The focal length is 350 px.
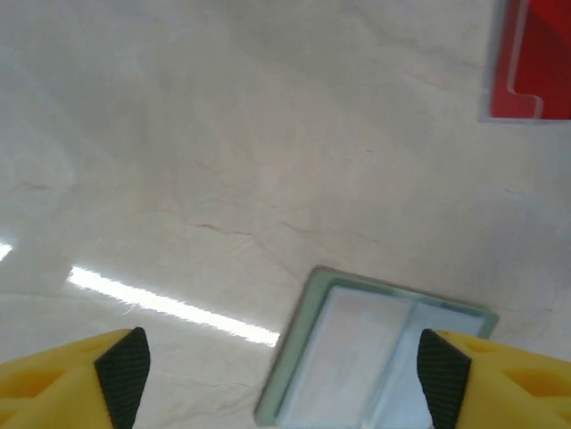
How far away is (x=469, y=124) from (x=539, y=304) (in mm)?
171

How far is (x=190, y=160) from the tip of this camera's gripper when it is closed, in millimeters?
98

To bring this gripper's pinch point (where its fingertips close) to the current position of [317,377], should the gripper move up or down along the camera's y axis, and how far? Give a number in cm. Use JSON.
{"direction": "down", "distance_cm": 6.6}

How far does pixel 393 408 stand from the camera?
0.25 meters

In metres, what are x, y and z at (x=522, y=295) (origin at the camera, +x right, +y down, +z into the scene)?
(0.184, 0.061, 0.264)

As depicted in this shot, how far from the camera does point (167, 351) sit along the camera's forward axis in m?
0.18

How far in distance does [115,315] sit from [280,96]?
0.13m

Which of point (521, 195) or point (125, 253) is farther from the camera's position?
point (521, 195)

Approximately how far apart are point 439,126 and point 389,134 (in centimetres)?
3.3

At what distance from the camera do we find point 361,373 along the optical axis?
0.23 meters

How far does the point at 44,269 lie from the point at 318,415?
0.18m

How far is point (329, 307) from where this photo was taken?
0.21 metres

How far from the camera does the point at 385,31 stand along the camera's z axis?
0.558 ft

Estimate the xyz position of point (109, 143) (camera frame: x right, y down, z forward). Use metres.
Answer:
(-0.072, -0.030, 0.146)

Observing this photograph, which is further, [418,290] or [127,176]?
[418,290]

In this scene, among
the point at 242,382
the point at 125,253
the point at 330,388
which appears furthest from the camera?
the point at 330,388

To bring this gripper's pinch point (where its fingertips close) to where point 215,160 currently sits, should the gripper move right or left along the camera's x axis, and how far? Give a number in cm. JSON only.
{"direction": "left", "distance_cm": 3.1}

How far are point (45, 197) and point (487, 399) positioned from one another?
0.536ft

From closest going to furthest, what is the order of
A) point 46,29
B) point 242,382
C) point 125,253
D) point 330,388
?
point 46,29, point 125,253, point 242,382, point 330,388

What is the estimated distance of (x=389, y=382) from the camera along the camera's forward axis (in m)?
0.23

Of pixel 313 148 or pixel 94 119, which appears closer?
pixel 94 119

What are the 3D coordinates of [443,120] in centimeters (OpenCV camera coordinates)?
(9.2, -5.4, 19.5)

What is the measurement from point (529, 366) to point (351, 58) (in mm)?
146

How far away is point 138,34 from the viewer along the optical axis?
0.453ft

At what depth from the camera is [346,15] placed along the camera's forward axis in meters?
0.16

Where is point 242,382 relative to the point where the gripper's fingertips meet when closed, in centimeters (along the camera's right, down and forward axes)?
(-2.3, 6.2, 11.1)

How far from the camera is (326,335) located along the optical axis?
0.21 m
